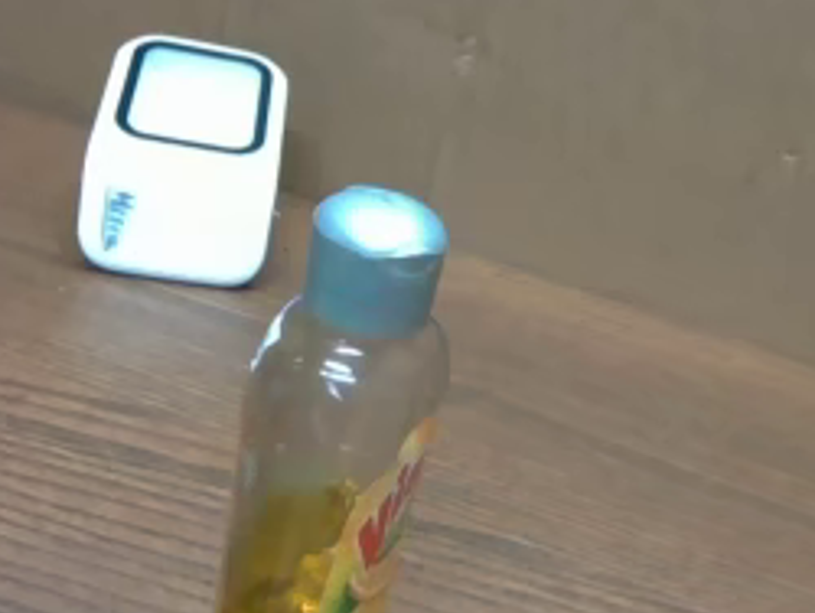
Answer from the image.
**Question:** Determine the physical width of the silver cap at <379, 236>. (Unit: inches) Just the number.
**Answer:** 1.1

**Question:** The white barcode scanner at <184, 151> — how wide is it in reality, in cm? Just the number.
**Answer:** 8.7

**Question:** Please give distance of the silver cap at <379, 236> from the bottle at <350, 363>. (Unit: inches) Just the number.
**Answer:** 1.2

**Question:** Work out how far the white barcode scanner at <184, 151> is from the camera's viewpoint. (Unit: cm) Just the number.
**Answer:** 51.0

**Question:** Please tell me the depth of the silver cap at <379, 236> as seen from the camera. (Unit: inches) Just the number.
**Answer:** 9.2

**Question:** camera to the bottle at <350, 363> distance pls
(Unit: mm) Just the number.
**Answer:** 239

